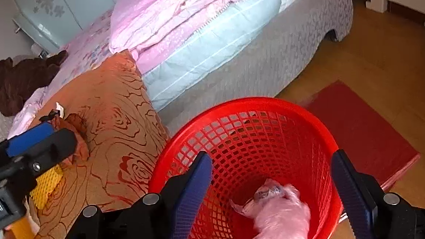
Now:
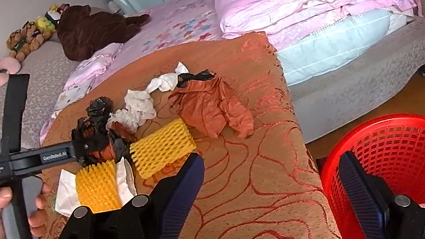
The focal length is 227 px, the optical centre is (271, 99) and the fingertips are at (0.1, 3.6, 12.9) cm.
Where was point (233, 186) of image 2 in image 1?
[78, 204]
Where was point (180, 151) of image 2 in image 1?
[52, 182]
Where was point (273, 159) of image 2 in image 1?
[97, 175]
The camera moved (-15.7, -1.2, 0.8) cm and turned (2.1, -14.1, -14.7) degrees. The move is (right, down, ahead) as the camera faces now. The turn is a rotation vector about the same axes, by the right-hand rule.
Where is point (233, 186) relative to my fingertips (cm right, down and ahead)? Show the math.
Match in image 1: (78, 204)
Lens distortion: too large to triangulate
Depth by eye ≈ 19.8 cm
Right of the camera ≈ -3.6 cm
Down from the camera ≈ 8.1 cm
From the fingertips = (right, down, depth) − fingertips = (-3.6, 8.1, 19.8) − (0.1, 3.6, 12.9) = (-3.7, 4.5, 6.9) cm
Between the fingers? no
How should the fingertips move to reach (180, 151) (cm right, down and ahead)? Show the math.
Match in image 1: (52, 182)
Lens distortion: too large to triangulate
Depth by eye ≈ 22.9 cm
Right of the camera ≈ -10.0 cm
Down from the camera ≈ 5.7 cm
From the fingertips = (right, down, depth) − fingertips = (-10.0, 5.7, 22.9) − (0.1, 3.6, 12.9) = (-10.1, 2.1, 10.0) cm
Between the fingers? no
